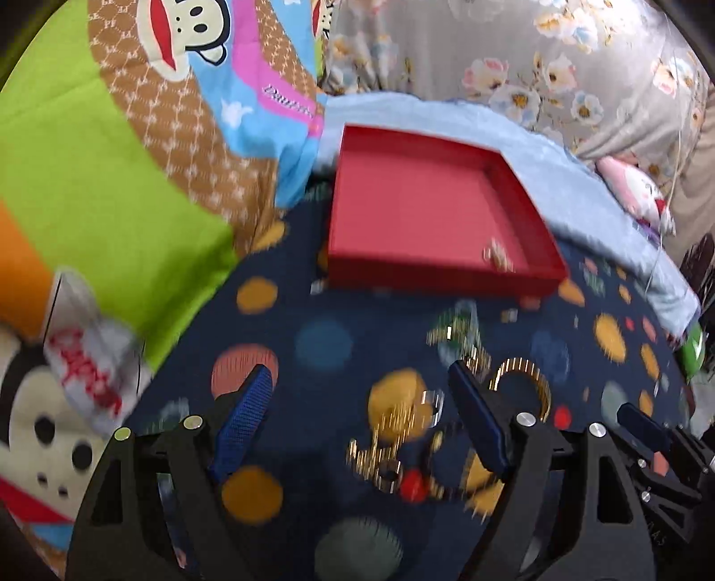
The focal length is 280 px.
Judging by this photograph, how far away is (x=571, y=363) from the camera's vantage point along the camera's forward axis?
20.1cm

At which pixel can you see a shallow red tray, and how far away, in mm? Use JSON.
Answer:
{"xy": [447, 275], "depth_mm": 221}

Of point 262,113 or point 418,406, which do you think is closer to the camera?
point 418,406

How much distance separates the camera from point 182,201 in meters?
0.198

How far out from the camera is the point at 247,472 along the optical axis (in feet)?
0.412

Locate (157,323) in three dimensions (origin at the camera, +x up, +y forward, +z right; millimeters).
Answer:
(-25, 166, -151)

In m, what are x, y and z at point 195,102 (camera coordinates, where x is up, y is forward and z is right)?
(0.224, 0.227, -0.193)

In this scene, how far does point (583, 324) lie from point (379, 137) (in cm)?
36.2

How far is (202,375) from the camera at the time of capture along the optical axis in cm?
16.5

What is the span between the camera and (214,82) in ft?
0.878

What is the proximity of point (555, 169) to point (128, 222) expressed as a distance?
1018 millimetres

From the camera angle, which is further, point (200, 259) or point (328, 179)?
point (328, 179)

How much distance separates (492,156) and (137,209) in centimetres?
44.9

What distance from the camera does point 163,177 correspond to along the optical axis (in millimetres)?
185

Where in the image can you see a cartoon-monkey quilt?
(112, 157)

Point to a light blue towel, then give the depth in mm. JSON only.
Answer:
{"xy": [581, 179], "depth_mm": 706}

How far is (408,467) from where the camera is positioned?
141mm

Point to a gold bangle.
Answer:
(539, 385)

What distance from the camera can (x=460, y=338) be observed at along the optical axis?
212 mm

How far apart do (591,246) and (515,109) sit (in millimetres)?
839
